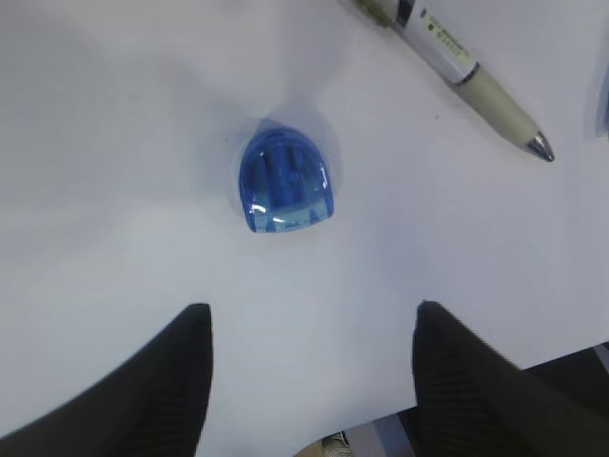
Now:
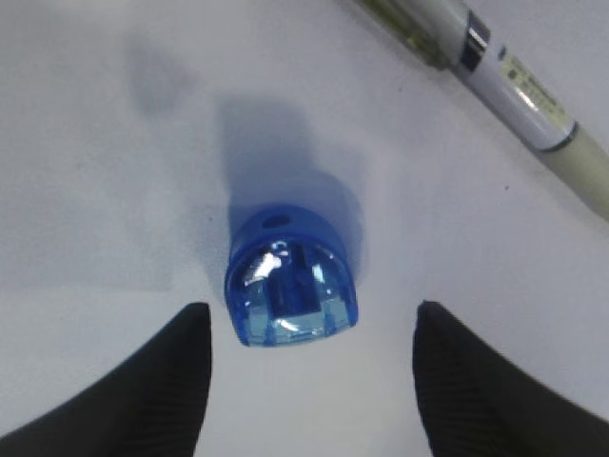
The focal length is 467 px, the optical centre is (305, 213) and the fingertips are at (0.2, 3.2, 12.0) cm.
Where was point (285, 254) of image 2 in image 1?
[281, 156]
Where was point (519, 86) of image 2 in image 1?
[435, 35]
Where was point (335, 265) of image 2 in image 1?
[317, 166]
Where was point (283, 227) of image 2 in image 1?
[279, 136]
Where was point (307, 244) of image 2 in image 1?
[297, 147]
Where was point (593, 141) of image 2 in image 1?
[490, 76]
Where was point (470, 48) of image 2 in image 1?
[402, 9]
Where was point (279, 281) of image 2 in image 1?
[277, 178]
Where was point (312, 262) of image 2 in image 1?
[300, 163]
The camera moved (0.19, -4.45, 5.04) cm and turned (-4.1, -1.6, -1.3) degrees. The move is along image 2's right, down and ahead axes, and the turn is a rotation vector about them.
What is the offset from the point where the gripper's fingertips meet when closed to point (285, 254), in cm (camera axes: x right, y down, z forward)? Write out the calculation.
Match in image 1: (281, 156)
Lens distortion: small
With the camera's turn undone = (281, 156) rotated by (4.1, 1.6, 1.3) degrees = (296, 121)
Parallax in y = 121 − 254 = -133 px
Pixels from centre = 121 − 213 = -92 px
Depth = (focal length × move down − pixels from centre × move ahead) ÷ parallax = (467 × (-4.45) − (-92) × 5.04) ÷ (-133) = (-2078.15 − (-463.68)) ÷ (-133) = -1614.47 ÷ (-133) = 12.1 cm
Right of the camera = (x − centre x) × depth ÷ focal length = (285 − 305) × 12.1 ÷ 467 = -0.5 cm
Down from the camera = (y − centre y) × depth ÷ focal length = (254 − 213) × 12.1 ÷ 467 = 1.1 cm
From the fingertips = (right, down, depth) − fingertips = (-0.5, 1.1, 12.1) − (0.2, 3.2, 12.0) = (-0.7, -2.1, 0.1) cm
Is that point where the fingertips would close? no
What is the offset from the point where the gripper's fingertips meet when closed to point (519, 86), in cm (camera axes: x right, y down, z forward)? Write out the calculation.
Match in image 1: (435, 35)
Lens distortion: small
With the camera's turn undone = (435, 35) rotated by (4.1, 1.6, 1.3) degrees = (458, -3)
Parallax in y = -3 − 86 = -89 px
Pixels from centre = -3 − 213 = -216 px
Depth = (focal length × move down − pixels from centre × move ahead) ÷ parallax = (467 × (-4.45) − (-216) × 5.04) ÷ (-89) = (-2078.15 − (-1088.64)) ÷ (-89) = -989.51 ÷ (-89) = 11.1 cm
Right of the camera = (x − centre x) × depth ÷ focal length = (519 − 305) × 11.1 ÷ 467 = 5.1 cm
Down from the camera = (y − centre y) × depth ÷ focal length = (86 − 213) × 11.1 ÷ 467 = -3.0 cm
From the fingertips = (right, down, depth) − fingertips = (5.1, -3.0, 11.1) − (0.2, 3.2, 12.0) = (4.9, -6.2, -0.9) cm
Is that point where the fingertips would close? no
